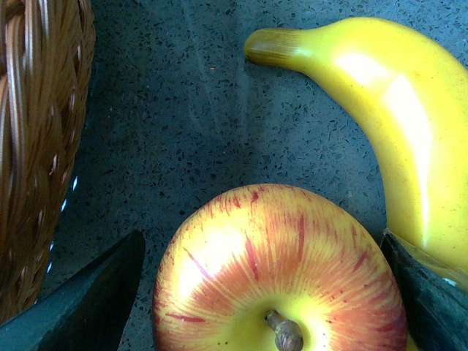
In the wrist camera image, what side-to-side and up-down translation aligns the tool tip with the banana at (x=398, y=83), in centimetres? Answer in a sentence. The lateral and vertical move bringing the gripper in line with the banana at (x=398, y=83) is 5.0 cm to the right and 4.7 cm up.
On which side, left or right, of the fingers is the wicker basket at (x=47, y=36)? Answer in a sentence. Aligning the TCP with the wicker basket requires a shift to the left.
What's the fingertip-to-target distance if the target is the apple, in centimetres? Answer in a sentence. The straight-line distance between the gripper tips and the apple is 3.4 cm.
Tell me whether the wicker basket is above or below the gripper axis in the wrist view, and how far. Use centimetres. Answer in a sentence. To line the gripper up with the wicker basket in its own frame, it must move 6.5 cm up.
